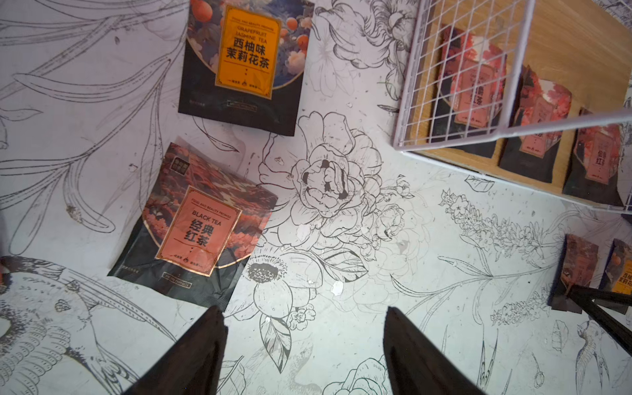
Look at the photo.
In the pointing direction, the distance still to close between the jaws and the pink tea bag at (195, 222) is 6.1 cm.
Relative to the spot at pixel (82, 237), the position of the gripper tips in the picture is lower.
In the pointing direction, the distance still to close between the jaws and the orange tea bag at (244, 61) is 10.8 cm.
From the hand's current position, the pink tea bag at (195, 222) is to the left.
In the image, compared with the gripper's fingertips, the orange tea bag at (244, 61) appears higher.
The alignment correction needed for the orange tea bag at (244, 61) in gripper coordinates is 4.1 cm to the left and 9.5 cm up.
